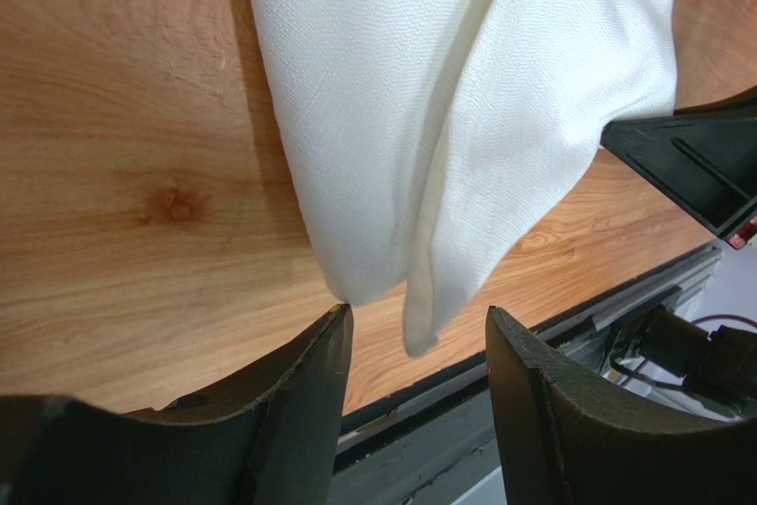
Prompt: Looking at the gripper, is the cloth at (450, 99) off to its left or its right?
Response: right

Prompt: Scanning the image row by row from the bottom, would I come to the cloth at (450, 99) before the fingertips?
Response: no

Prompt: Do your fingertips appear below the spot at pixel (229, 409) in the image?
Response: no

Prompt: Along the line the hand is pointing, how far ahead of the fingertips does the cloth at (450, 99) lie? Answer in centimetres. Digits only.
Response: 6.8

